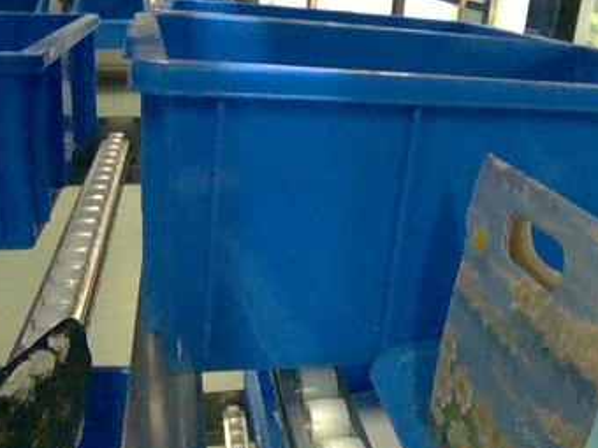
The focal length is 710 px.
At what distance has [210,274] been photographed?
0.367 meters

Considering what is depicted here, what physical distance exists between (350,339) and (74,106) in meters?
0.571

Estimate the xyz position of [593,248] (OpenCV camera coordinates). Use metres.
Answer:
(0.100, 0.008, 0.238)

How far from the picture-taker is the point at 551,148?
0.382 meters

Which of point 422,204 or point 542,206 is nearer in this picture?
point 542,206

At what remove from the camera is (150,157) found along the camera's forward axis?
0.360 m

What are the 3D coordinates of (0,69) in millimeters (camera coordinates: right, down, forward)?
(-231, -121, 553)

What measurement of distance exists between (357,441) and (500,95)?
0.639 feet

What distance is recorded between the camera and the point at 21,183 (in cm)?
59.7

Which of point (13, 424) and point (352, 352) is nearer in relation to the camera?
point (13, 424)

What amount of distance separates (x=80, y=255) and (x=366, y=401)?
30.8cm

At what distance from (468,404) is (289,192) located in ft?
0.435

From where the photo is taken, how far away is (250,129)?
0.342 m

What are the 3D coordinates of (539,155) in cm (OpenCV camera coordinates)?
(13.1, -3.8, 38.2)

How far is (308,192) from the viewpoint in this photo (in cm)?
36.2

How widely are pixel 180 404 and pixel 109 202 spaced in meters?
0.436

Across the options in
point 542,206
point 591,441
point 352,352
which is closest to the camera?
point 591,441

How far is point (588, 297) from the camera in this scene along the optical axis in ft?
0.778

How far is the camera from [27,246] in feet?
2.039

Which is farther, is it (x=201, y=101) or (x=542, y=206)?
(x=201, y=101)

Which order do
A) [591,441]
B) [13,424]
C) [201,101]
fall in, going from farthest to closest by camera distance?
[201,101] > [591,441] > [13,424]

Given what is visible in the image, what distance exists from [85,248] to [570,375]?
1.592 feet

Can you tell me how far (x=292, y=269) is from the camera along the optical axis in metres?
0.378
